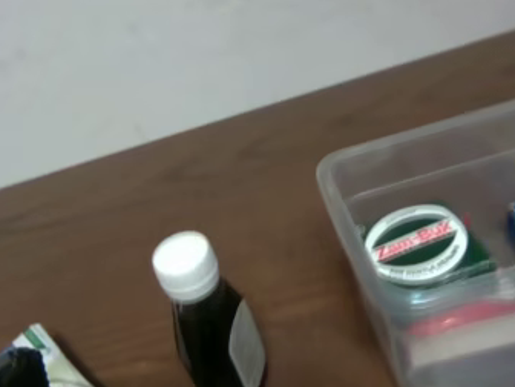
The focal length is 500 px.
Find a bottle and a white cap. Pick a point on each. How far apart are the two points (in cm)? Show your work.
Bottle: at (218, 338), depth ≈ 25.8 cm
White cap: at (184, 260), depth ≈ 24.2 cm
Offset across the image ≈ 4.5 cm
Depth offset = 25.8 - 24.2 = 1.6 cm
Straight-line distance = sqrt(offset across the image^2 + depth offset^2) = sqrt(4.5^2 + 1.6^2) = 4.8 cm
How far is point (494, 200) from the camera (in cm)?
34.8
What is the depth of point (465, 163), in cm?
32.6
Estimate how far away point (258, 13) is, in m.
0.561
